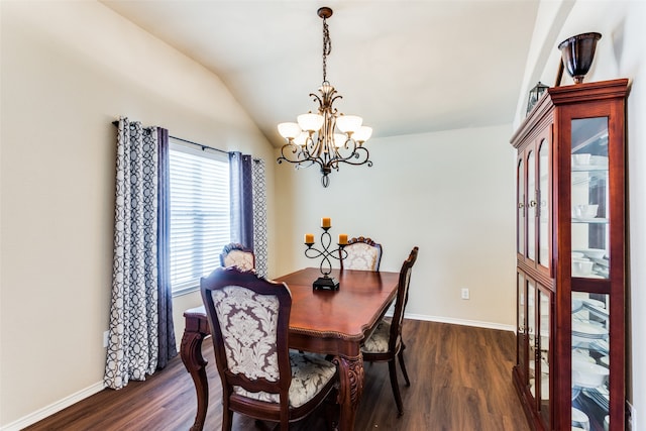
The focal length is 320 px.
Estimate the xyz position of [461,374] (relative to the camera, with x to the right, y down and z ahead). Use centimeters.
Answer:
(115, 132, 267)

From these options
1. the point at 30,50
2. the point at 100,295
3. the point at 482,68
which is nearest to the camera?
the point at 30,50

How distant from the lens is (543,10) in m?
2.38

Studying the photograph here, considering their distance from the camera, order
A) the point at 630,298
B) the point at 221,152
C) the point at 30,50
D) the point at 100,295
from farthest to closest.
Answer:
the point at 221,152 > the point at 100,295 > the point at 30,50 > the point at 630,298

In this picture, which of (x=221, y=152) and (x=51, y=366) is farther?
(x=221, y=152)

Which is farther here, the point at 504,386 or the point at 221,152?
the point at 221,152

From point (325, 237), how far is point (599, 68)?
3.44m

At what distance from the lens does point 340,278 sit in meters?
2.88

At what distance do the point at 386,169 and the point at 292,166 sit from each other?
1.39m

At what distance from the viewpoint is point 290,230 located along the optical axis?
4.82 metres

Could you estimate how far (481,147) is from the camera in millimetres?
3807

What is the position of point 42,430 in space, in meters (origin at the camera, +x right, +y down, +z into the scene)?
(-1.75, 1.34, 2.00)

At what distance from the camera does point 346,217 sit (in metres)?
4.46

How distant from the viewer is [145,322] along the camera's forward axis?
2641 millimetres

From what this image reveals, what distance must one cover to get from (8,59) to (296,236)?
344 centimetres

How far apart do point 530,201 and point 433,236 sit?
1990 mm

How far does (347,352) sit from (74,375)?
2.13m

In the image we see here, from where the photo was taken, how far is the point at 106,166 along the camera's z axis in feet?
8.38

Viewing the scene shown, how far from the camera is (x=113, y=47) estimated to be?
2621mm

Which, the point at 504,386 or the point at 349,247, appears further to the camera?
the point at 349,247

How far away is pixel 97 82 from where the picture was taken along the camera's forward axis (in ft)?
8.20

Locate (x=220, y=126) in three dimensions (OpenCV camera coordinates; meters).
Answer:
(-1.21, -1.05, 3.80)

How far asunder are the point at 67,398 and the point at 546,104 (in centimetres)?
349
